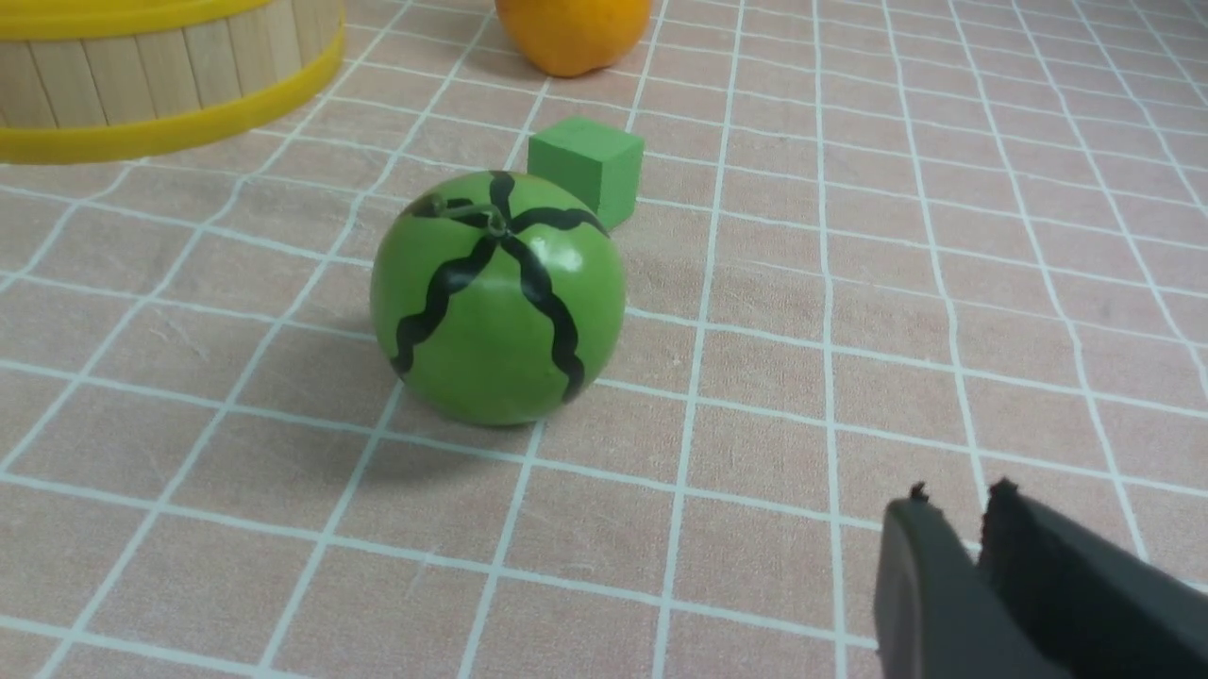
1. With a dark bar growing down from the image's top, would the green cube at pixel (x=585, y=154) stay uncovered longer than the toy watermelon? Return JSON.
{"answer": "no"}
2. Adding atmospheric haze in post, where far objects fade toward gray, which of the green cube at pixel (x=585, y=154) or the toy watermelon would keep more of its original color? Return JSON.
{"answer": "the toy watermelon"}
